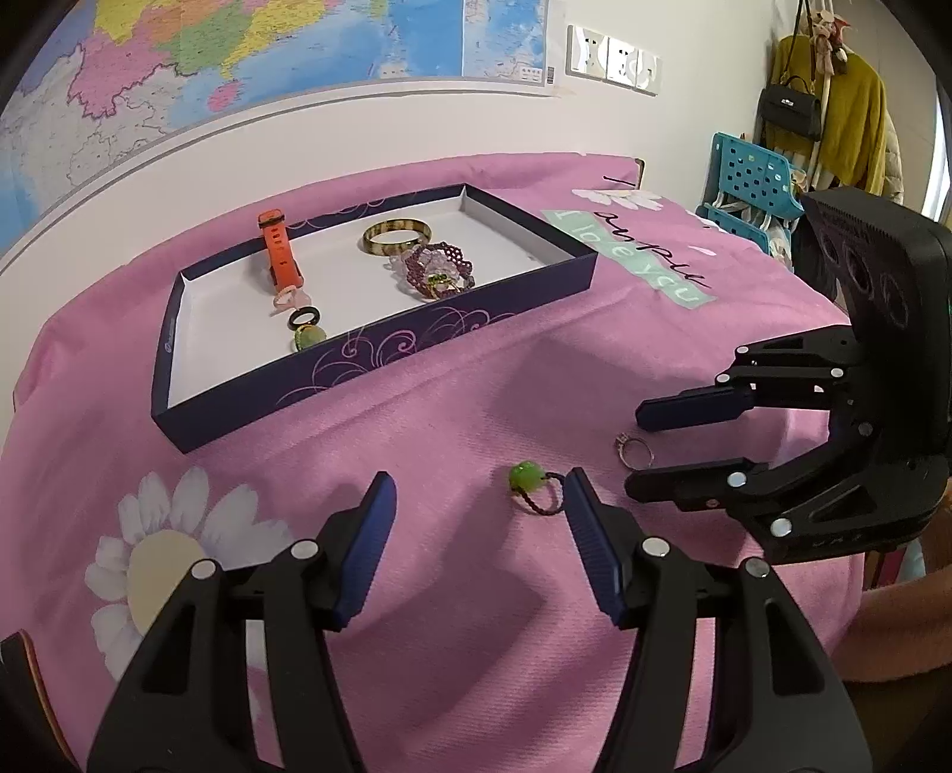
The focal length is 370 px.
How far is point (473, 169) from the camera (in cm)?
40.9
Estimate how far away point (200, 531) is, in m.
0.122
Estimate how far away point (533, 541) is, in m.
0.135
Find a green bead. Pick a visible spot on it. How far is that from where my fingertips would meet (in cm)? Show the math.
Where the fingertips would meet: pixel (478, 479), depth ≈ 13.1 cm
Green bead: pixel (527, 476), depth ≈ 14.6 cm
Forward = object depth - fingertip depth = 14.6 - 13.1 = 1.5 cm
Right of the fingertips ≈ 2.0 cm
Down from the fingertips ≈ 0.3 cm
Distance = √(forward² + right² + down²) = √(1.5² + 2.0² + 0.3²) = 2.5 cm
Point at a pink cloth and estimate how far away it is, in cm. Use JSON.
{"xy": [481, 656], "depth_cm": 10.2}
